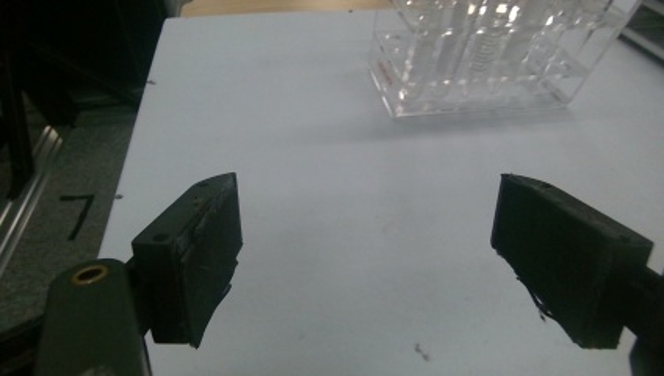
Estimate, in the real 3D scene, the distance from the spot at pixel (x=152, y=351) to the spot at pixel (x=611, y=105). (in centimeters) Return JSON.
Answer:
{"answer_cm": 37.4}
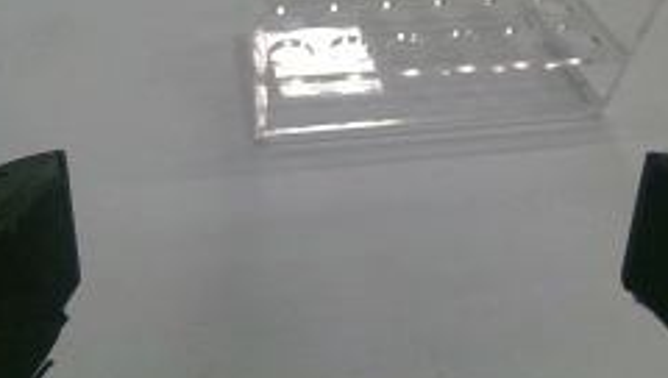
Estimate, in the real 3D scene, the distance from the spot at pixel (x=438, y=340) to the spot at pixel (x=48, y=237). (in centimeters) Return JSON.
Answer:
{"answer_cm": 14.1}
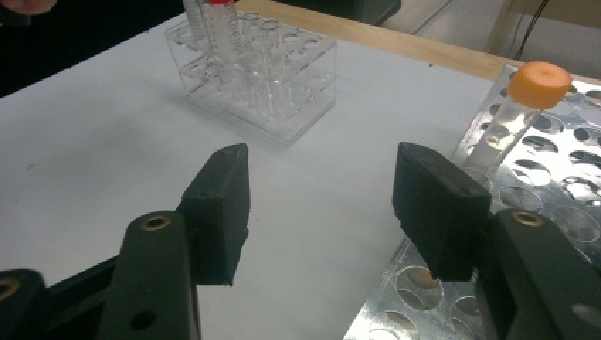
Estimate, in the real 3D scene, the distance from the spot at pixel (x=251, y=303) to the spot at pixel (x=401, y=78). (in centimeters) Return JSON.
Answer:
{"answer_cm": 29.0}
